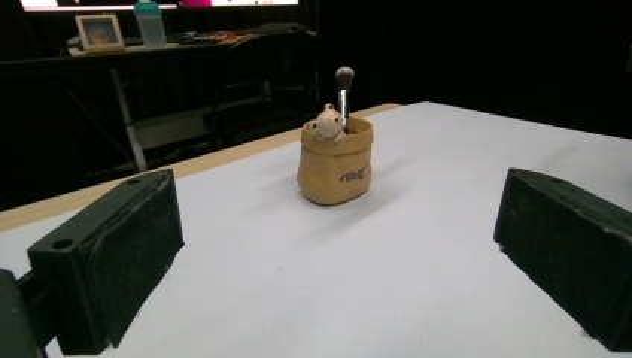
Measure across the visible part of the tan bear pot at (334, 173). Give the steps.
True span ~ 7.5 cm
Edge pixels: (300, 160), (370, 160)
Span in pixels = 370 - 300 = 70 px
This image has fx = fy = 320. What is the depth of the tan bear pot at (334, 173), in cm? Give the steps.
Depth = focal length * true span / span in pixels = 320 * 7.5 / 70 = 34.3 cm
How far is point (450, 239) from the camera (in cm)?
29.2
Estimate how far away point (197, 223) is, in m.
0.33
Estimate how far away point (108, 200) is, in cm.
7.3
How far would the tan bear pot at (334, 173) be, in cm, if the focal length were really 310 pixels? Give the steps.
Depth = focal length * true span / span in pixels = 310 * 7.5 / 70 = 33.2 cm
